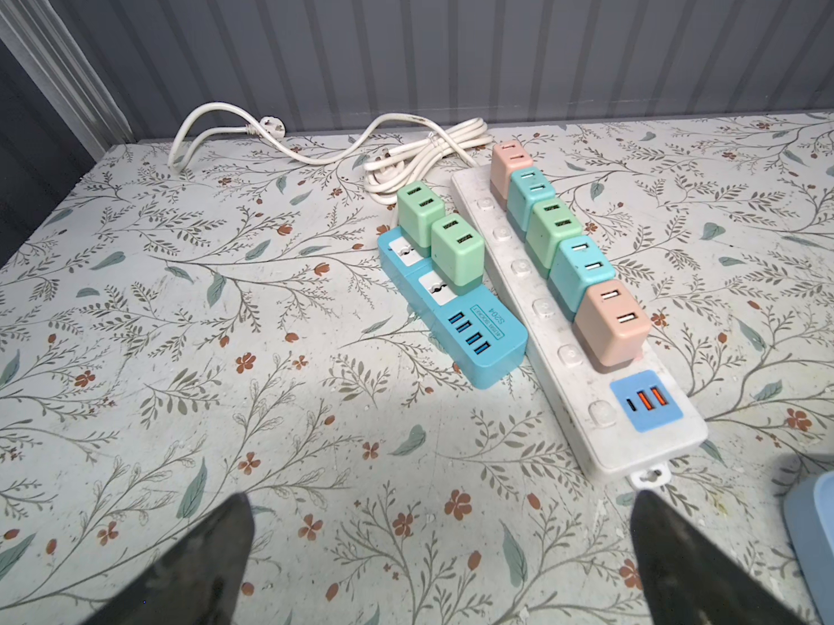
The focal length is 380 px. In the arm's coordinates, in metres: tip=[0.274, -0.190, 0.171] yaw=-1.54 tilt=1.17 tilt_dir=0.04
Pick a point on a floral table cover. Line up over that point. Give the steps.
Floral table cover: pixel (134, 368)
Going straight down, the gripper lands at: (446, 589)
Error right in the picture ≈ -0.252 m
Error up in the picture ≈ 0.142 m
Picture right, in the arm's axes = (cos(yaw), sin(yaw)) = (cos(-1.54), sin(-1.54)) = (0.031, -1.000)
Picture up, in the arm's axes = (-sin(yaw), cos(yaw)) = (1.000, 0.031)
Move = error right × picture right + error up × picture up = -0.252 × (0.031, -1.000) + 0.142 × (1.000, 0.031) = (0.134, 0.256) m
New position = tip + move = (0.274, -0.190) + (0.134, 0.256) = (0.408, 0.066) m
Length of the move = √(0.134² + 0.256²) = 0.289 m
Lined up already (within 0.02 m)? 0.289 ≥ 0.02, so no
